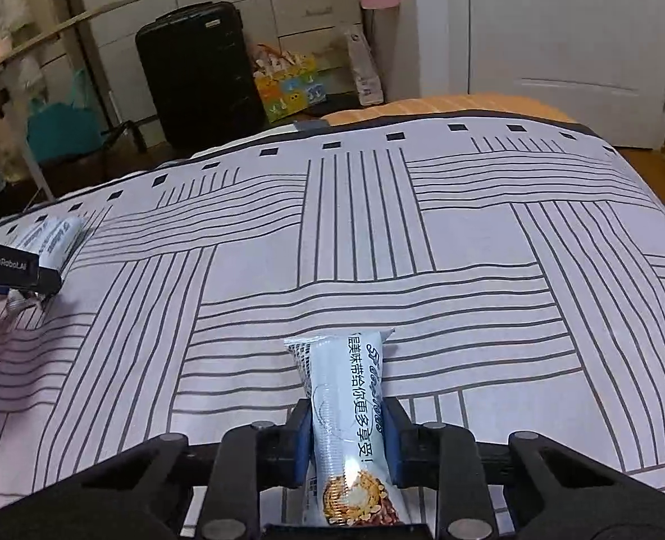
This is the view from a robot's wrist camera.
- what is distance between the white door at (565, 21) and the point at (487, 73)
Round it. Don't use digits.
- Thirty-two centimetres.
- Guess how far the point at (445, 338) is from the lens. Round it. Don't use digits.
- Nineteen centimetres.
- How far away from the viewer does the point at (10, 259) sit? Round it. Don't use digits.
- Nineteen centimetres.
